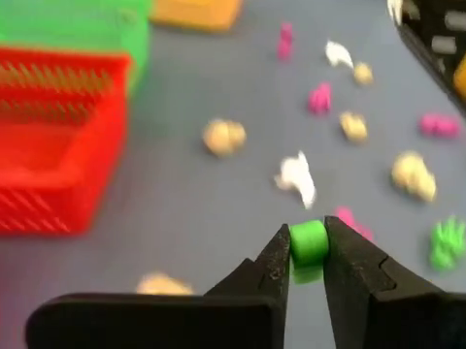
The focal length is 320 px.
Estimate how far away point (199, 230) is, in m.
0.182
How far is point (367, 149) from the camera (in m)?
0.249
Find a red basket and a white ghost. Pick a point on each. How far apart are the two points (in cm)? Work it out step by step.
Red basket: at (40, 105), depth ≈ 21.3 cm
White ghost: at (294, 178), depth ≈ 20.7 cm
Gap across the image ≈ 18.0 cm
Depth gap = 21.3 - 20.7 = 0.6 cm
Straight-line distance = sqrt(gap across the image^2 + depth gap^2) = sqrt(18.0^2 + 0.6^2) = 18.0 cm
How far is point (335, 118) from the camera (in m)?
0.275
